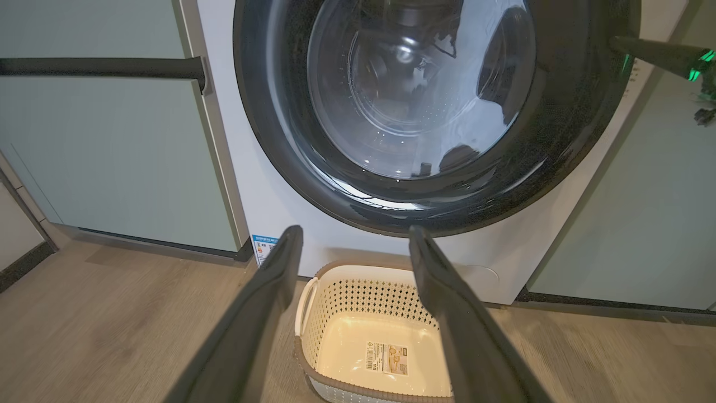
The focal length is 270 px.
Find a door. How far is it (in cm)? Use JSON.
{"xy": [565, 129], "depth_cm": 33.0}
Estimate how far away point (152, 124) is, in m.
0.461
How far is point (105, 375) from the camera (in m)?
0.494
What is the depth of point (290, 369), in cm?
50.3
